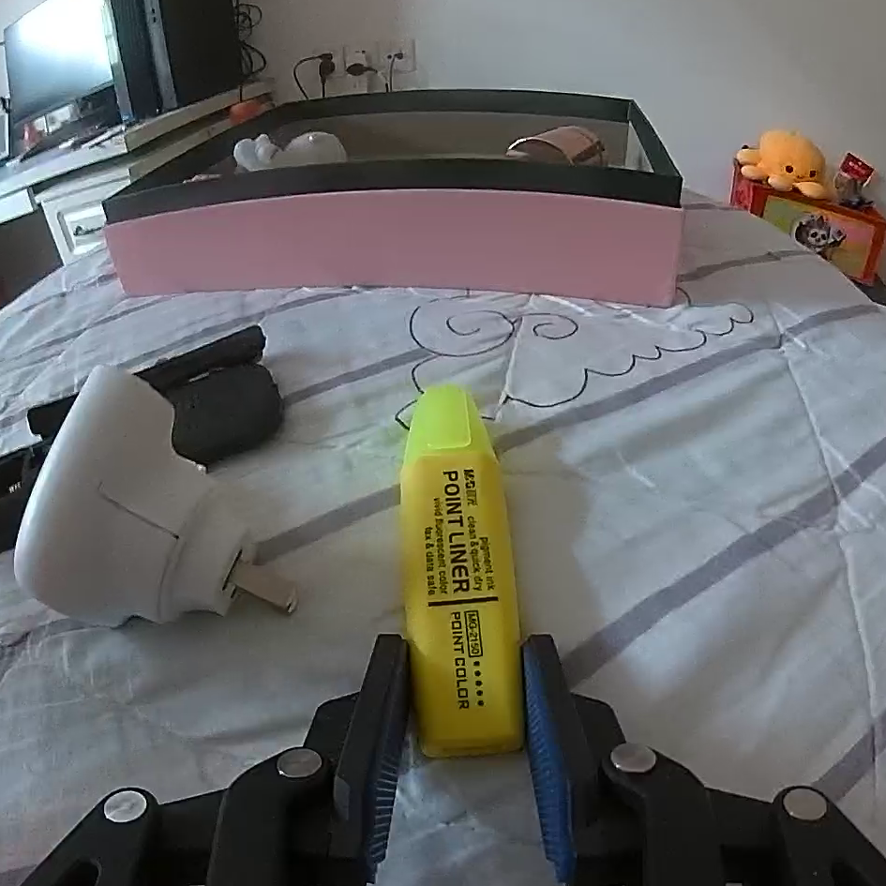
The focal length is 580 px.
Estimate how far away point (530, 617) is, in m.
0.128
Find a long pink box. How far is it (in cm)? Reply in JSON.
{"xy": [397, 243], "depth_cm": 22.7}
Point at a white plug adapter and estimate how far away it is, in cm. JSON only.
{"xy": [116, 515], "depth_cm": 11.3}
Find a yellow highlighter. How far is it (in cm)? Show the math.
Location: (463, 571)
Endpoints: (401, 576), (515, 565)
Size in the image = sqrt((515 - 401)**2 + (576 - 565)**2) = 115 px
Actual size ~ 2.4 cm
Distance = focal length * actual size / size in the image = 580 * 2.4 / 115 = 12.1 cm
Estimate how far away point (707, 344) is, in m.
0.202
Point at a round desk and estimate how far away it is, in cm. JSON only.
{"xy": [801, 524], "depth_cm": 14.1}
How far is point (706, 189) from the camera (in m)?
1.082
